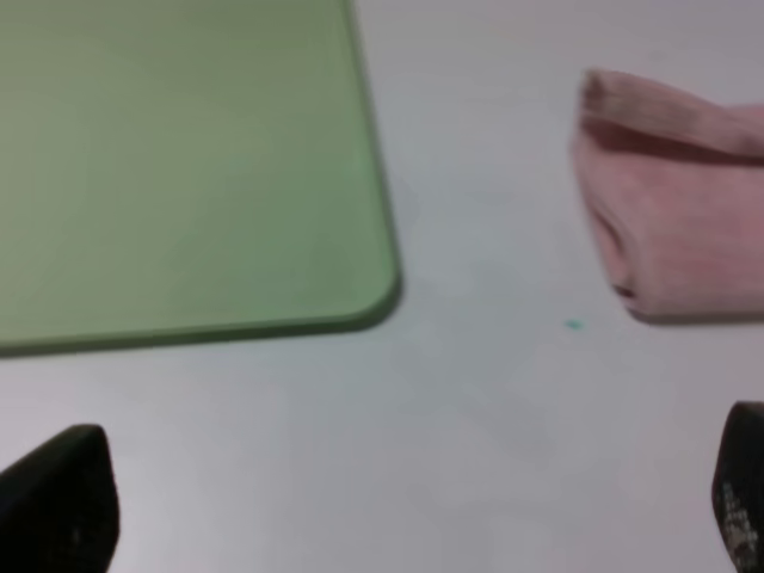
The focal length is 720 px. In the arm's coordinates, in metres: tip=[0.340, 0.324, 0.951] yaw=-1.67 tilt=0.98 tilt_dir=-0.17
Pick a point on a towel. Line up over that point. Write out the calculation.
Towel: at (670, 161)
Going straight down, the gripper lands: below the image
Offset right in the image ≈ 0.194 m
Offset up in the image ≈ 0.265 m
Image right, in the arm's axes = (cos(yaw), sin(yaw)) = (cos(-1.67), sin(-1.67)) = (-0.099, -0.995)
Image up, in the arm's axes = (-sin(yaw), cos(yaw)) = (0.995, -0.099)
Move = offset right × image right + offset up × image up = 0.194 × (-0.099, -0.995) + 0.265 × (0.995, -0.099) = (0.244, -0.219) m
Target = tip + move = (0.340, 0.324) + (0.244, -0.219) = (0.584, 0.105) m
Length of the move = √(0.244² + (-0.219)²) = 0.328 m
Already lined up (within 0.02 m)? 0.328 ≥ 0.02, so no
